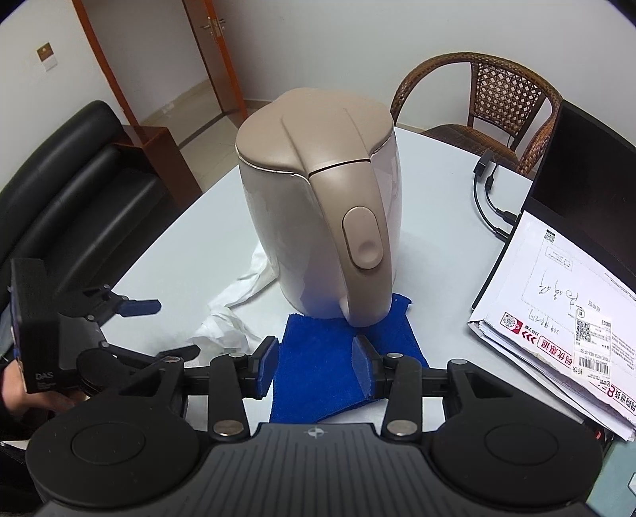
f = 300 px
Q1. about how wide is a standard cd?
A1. a standard cd is about 12 cm across.

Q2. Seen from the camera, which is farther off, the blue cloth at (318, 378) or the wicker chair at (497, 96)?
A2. wicker chair

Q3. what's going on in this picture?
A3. a black gripper is in front of a beige and white kettle on a white table, with papers, a chair and a black sofa around it.

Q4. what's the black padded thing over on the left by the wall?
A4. it's a black sofa with a leather-like look.

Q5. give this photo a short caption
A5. a robot gripper reaches toward a kettle on a white table.

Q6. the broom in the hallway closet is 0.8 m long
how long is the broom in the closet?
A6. 0.8 m

